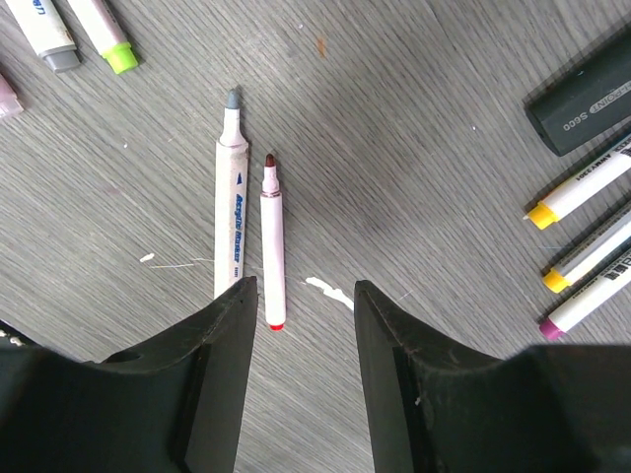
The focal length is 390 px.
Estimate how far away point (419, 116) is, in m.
0.148
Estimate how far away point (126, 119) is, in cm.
15.3
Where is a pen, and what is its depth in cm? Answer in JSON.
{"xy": [272, 236], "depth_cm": 16.8}
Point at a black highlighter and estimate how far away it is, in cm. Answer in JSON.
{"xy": [590, 101], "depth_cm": 13.1}
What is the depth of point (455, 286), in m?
0.184
